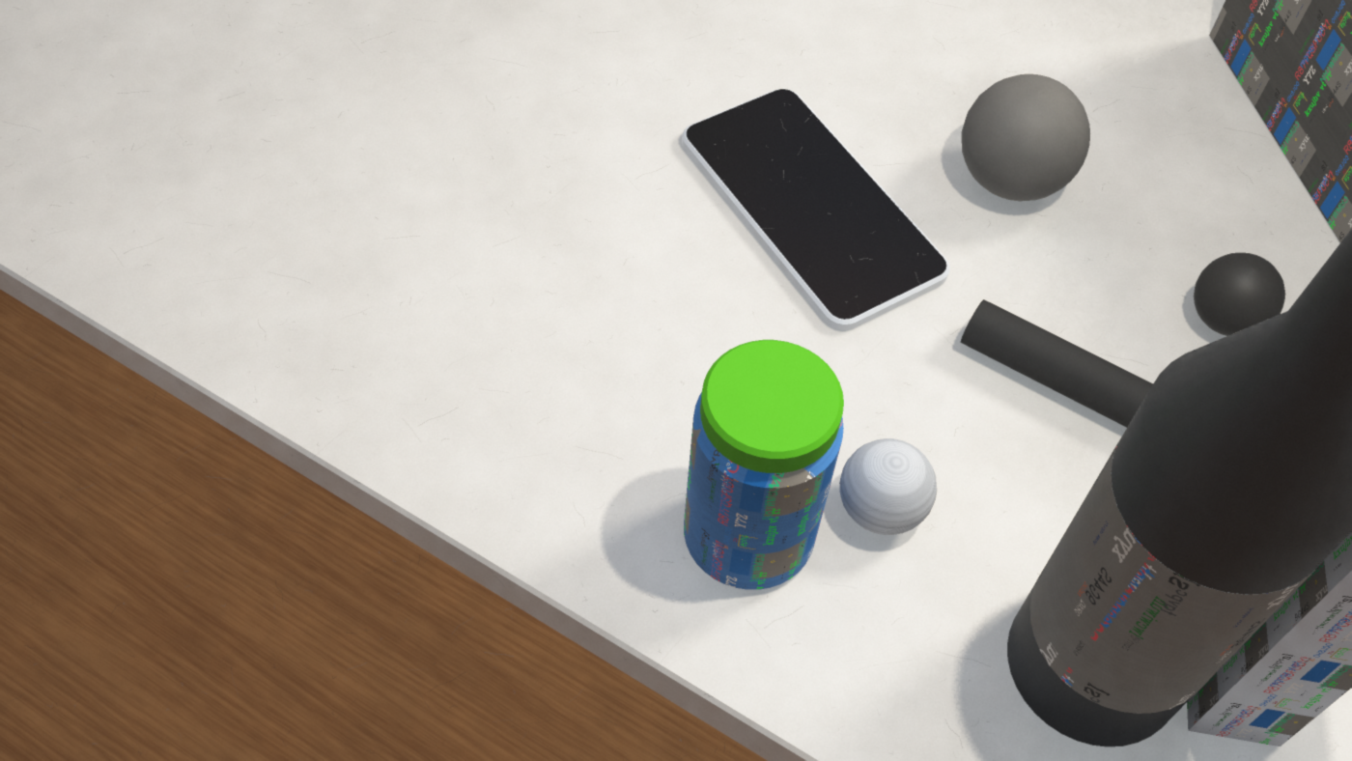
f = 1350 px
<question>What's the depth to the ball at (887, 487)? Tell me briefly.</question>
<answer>Maybe 23.2 inches.</answer>
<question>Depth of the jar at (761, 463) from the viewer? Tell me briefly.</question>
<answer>Roughly 20.1 inches.</answer>
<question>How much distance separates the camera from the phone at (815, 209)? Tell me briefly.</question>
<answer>It's about 28.4 inches away.</answer>
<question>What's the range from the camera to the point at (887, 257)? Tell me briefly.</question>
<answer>Depth: 27.7 inches.</answer>
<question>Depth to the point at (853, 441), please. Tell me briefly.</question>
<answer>25.5 inches.</answer>
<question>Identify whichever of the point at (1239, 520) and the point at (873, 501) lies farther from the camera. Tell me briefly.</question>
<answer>It would be the point at (873, 501).</answer>
